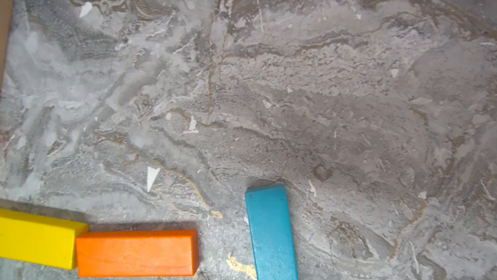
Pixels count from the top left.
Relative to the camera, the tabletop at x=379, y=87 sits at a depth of 18.7 cm.
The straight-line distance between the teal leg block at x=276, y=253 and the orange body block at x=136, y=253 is 10.3 cm.
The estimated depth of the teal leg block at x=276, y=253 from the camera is 18.0 cm.
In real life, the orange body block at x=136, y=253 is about 9.2 cm long.
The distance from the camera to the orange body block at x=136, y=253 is 18.7 cm.
